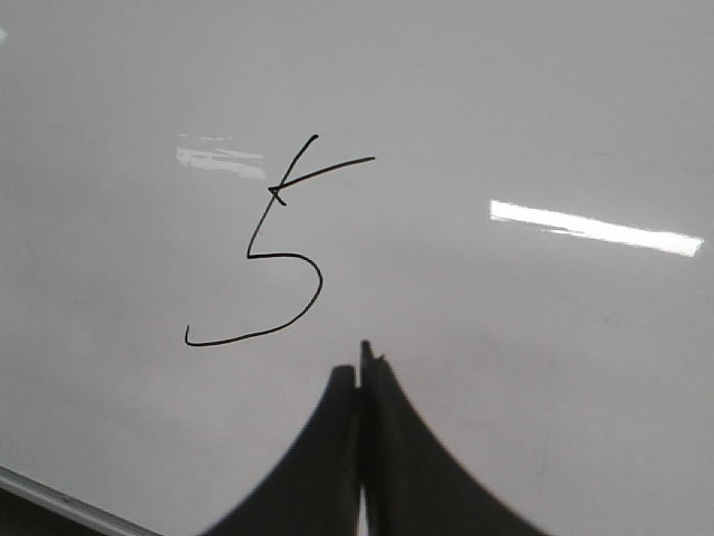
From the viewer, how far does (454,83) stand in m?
0.367

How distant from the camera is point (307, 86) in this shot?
0.398 m

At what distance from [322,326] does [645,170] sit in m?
0.231

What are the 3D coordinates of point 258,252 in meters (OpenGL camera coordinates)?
(-0.071, 0.002, -0.412)

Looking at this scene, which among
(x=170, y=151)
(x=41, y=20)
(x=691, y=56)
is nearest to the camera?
(x=691, y=56)

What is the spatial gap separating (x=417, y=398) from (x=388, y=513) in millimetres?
321

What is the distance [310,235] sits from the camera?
0.399 metres

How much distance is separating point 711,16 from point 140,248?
0.420 metres

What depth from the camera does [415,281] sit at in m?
0.376

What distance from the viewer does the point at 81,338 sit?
0.461 meters

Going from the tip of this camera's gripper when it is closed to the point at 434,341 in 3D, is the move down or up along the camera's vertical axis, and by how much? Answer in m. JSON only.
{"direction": "down", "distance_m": 0.026}

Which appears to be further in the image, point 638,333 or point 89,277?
point 89,277

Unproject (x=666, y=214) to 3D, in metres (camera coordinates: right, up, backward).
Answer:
(0.186, 0.024, -0.329)

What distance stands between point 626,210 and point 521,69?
11.0 cm

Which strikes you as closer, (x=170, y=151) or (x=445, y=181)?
(x=445, y=181)

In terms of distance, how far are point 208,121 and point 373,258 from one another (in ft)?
0.550

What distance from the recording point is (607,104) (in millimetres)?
338

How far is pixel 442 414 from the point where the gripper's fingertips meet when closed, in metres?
0.273

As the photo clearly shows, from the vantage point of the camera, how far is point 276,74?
40.5cm

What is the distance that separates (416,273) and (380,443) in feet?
0.973

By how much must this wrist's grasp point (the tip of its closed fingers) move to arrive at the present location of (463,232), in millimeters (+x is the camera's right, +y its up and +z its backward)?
(70, 47, -249)

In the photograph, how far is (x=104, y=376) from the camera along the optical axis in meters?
0.455

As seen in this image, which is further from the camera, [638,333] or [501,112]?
[501,112]

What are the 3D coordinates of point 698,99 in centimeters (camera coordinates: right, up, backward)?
(20.1, 9.0, -32.3)

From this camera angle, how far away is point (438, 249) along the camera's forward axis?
371 millimetres

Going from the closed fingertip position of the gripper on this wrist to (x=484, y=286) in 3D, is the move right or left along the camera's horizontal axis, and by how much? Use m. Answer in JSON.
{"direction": "right", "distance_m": 0.084}

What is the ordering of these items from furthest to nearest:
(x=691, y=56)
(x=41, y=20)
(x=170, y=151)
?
(x=41, y=20) > (x=170, y=151) > (x=691, y=56)
